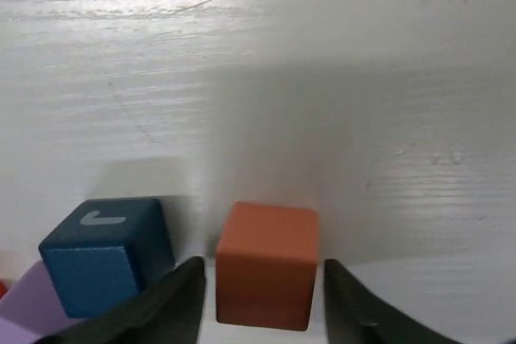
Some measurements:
If this photo were flipped left to right, would the orange block at pixel x=268, y=265 appear to the left or right of the dark blue block at pixel x=106, y=254?
=> Left.
If a robot asked for the item further right, in the camera's view, chose wrongly, which did it take, the dark blue block at pixel x=106, y=254 or the purple block at pixel x=11, y=318?
=> The purple block.
Taking image rows numbered from the bottom, is the row of the dark blue block at pixel x=106, y=254 minus the row of the purple block at pixel x=11, y=318 negative or positive?
=> Positive.
Viewing this photo upside down, on which side of the orange block at pixel x=268, y=265 does the purple block at pixel x=11, y=318 appear: right or left?
=> Right.
